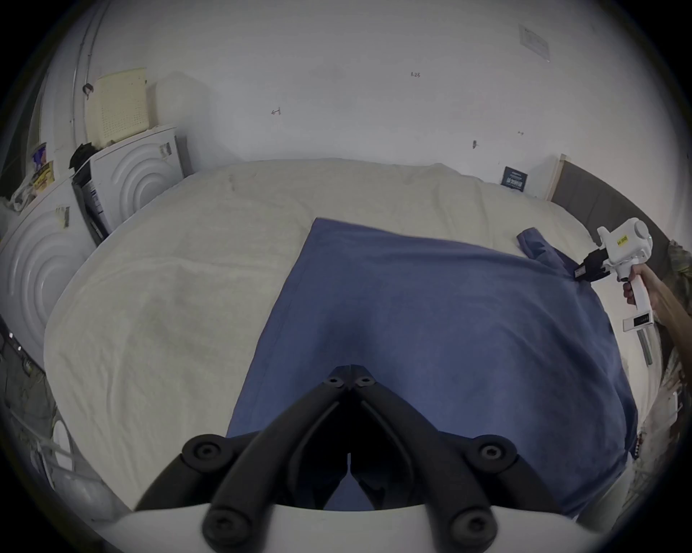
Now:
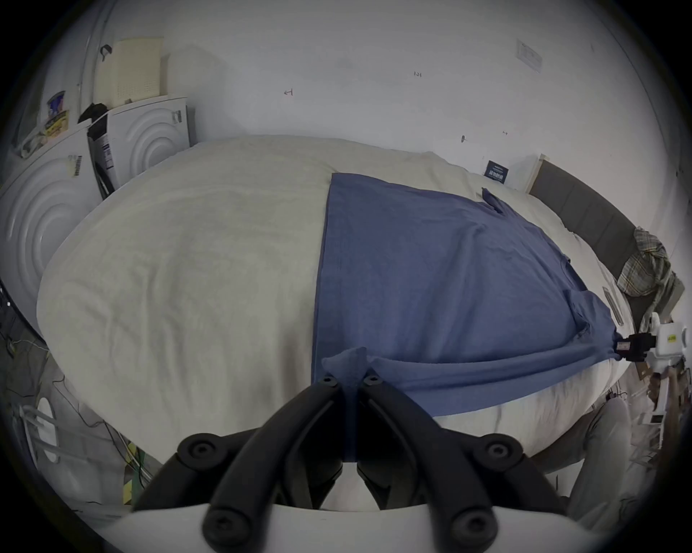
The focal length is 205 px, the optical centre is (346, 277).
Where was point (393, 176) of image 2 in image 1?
[383, 216]
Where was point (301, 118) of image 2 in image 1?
[291, 140]
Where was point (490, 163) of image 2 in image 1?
[507, 170]
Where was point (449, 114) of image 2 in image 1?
[456, 117]
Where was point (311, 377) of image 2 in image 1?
hidden
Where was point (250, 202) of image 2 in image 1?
[194, 289]
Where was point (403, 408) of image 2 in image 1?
on the gripper
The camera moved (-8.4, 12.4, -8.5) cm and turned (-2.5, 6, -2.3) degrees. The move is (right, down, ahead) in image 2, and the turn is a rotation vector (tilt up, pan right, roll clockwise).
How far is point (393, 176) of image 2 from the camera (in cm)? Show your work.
Same point in image 1: (383, 216)
Lens distortion: too large to triangulate
Estimated depth ≈ 48.2 cm
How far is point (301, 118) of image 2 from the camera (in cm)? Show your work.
Same point in image 1: (291, 140)
Lens distortion: too large to triangulate
Estimated depth ≈ 87.0 cm
